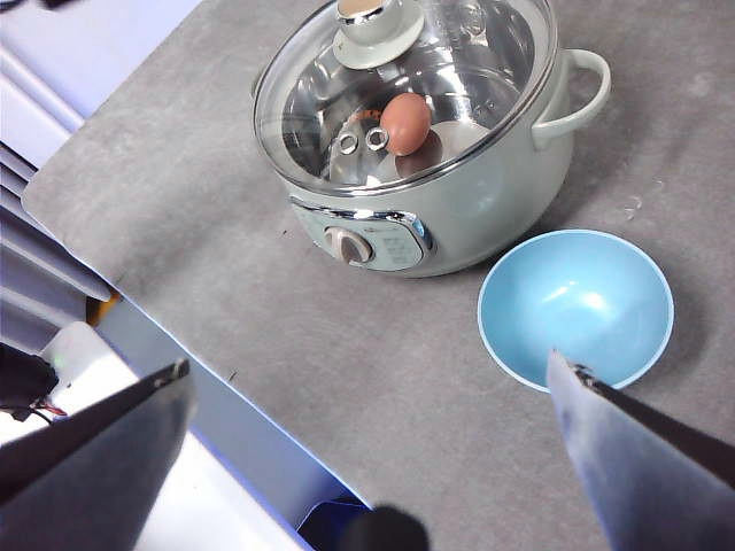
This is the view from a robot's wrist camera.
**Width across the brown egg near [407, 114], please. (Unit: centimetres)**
4.2 centimetres

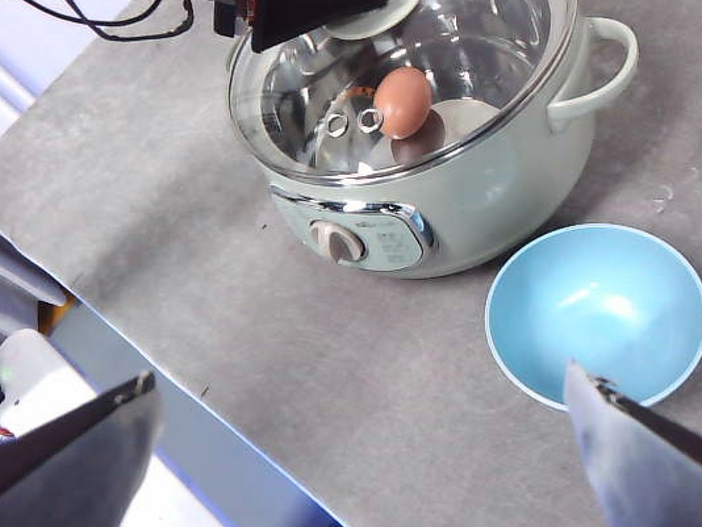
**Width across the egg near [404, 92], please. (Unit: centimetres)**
4.2 centimetres

